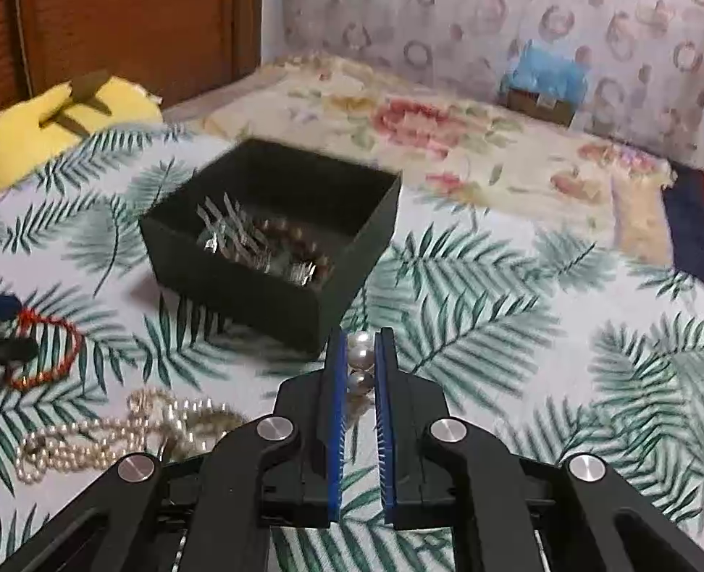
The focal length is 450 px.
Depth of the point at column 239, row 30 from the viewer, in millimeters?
approx. 1265 millimeters

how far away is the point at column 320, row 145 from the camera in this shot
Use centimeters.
approx. 101.9 centimeters

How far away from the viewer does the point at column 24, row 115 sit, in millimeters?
approx. 541 millimeters

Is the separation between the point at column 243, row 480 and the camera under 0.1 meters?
yep

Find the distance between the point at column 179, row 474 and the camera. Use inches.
approx. 3.0 inches

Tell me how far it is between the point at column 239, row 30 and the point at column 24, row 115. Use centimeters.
approx. 93.9 centimeters

